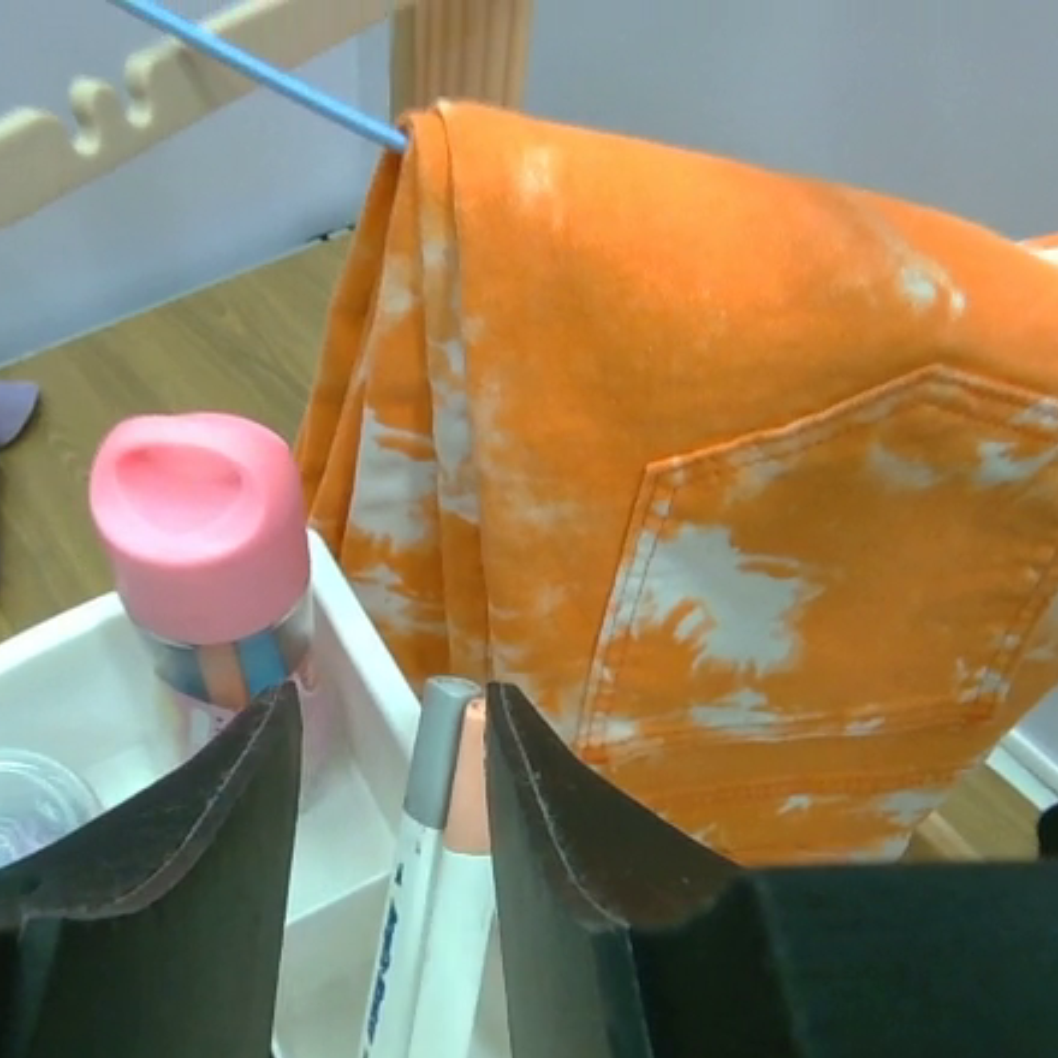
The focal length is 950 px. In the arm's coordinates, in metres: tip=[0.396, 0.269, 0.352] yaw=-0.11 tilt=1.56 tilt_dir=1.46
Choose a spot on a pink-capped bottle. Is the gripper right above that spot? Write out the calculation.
Pink-capped bottle: at (198, 525)
Going straight down, the gripper lands at: (392, 881)
Error right in the image ≈ -0.038 m
Error up in the image ≈ 0.044 m
Image right, in the arm's axes = (cos(yaw), sin(yaw)) = (cos(-0.11), sin(-0.11)) = (0.994, -0.110)
Image up, in the arm's axes = (-sin(yaw), cos(yaw)) = (0.110, 0.994)
Move = error right × image right + error up × image up = -0.038 × (0.994, -0.110) + 0.044 × (0.110, 0.994) = (-0.033, 0.048) m
Goal = tip + move = (0.396, 0.269) + (-0.033, 0.048) = (0.363, 0.317) m
Distance to move = √((-0.033)² + 0.048²) = 0.058 m
Lined up (within 0.02 m)? 0.058 ≥ 0.02, so no
